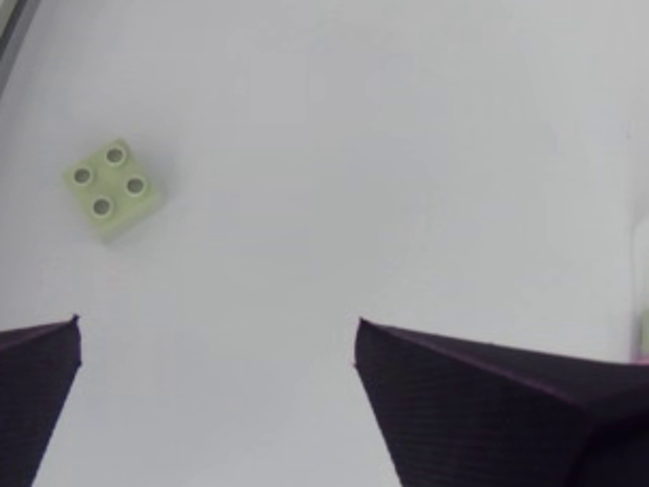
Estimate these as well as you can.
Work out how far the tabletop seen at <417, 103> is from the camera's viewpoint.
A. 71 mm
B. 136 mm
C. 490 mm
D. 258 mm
D
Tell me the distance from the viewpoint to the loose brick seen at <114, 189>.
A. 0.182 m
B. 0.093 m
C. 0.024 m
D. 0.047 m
A
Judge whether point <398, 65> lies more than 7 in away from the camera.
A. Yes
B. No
A
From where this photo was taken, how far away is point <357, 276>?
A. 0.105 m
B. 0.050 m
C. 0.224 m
C
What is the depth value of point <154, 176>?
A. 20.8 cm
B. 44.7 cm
A
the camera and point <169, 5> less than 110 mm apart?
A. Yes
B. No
B
